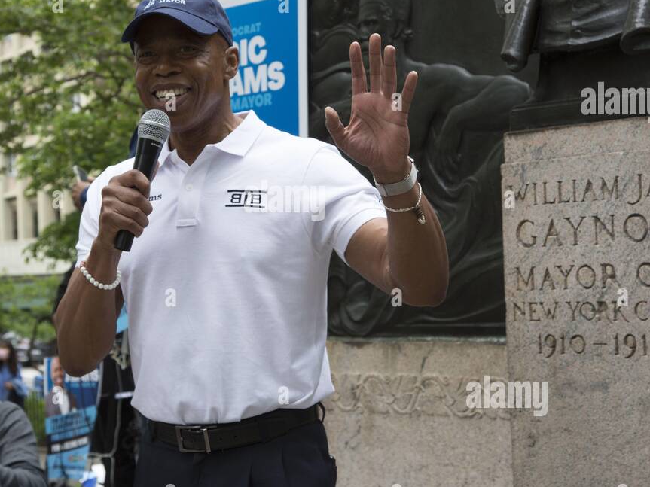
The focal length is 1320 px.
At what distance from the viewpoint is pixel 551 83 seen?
20.0 ft

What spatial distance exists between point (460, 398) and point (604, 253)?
2337 millimetres

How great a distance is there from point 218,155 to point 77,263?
1.69 ft

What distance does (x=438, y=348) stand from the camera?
313 inches

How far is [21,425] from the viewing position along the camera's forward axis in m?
6.31

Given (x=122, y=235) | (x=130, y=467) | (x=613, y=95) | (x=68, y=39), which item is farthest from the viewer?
(x=68, y=39)

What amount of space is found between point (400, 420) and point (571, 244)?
2655mm

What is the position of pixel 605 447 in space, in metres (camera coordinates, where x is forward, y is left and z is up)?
(5.64, -1.19, -0.86)

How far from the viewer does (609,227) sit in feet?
18.5

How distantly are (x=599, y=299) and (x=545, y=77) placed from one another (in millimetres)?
1125

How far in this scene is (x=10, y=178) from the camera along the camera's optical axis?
71.4 m

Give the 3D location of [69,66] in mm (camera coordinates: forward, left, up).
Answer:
(25047, 4859, 3369)

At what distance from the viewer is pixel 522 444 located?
603cm

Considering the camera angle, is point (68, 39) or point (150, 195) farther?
point (68, 39)

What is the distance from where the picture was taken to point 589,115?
229 inches

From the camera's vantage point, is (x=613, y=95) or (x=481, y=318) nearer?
(x=613, y=95)

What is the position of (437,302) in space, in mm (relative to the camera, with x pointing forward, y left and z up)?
(3543, -299, -159)

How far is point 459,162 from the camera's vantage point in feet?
25.9

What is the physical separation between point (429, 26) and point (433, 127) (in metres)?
0.61

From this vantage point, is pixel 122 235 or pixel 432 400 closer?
pixel 122 235

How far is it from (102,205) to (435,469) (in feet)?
15.9

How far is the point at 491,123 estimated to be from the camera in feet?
25.3

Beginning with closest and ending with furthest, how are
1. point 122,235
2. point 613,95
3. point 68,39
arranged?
point 122,235 → point 613,95 → point 68,39
